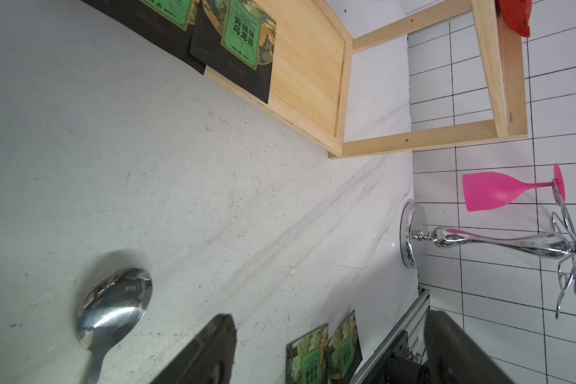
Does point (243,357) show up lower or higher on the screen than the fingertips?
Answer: lower
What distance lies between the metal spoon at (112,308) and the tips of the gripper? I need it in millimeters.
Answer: 142
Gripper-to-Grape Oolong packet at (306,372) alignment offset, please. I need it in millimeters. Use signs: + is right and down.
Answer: [-20, 255]
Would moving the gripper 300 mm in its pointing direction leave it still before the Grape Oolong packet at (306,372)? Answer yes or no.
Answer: no
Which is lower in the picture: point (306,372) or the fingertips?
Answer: point (306,372)
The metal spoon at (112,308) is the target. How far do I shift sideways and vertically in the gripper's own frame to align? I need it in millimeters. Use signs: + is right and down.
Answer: [-127, 48]
